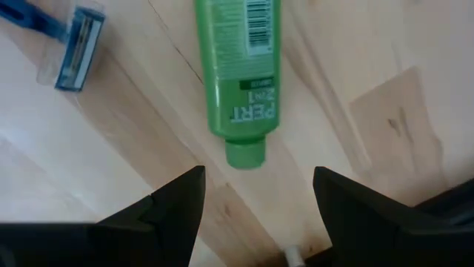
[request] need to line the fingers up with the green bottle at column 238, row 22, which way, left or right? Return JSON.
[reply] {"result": "left"}
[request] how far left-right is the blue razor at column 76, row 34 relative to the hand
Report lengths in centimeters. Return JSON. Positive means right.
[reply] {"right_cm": -7.9}
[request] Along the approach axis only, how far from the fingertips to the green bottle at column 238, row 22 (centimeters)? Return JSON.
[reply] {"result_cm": 1.2}
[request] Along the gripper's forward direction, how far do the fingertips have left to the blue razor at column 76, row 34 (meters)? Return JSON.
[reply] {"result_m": 0.014}
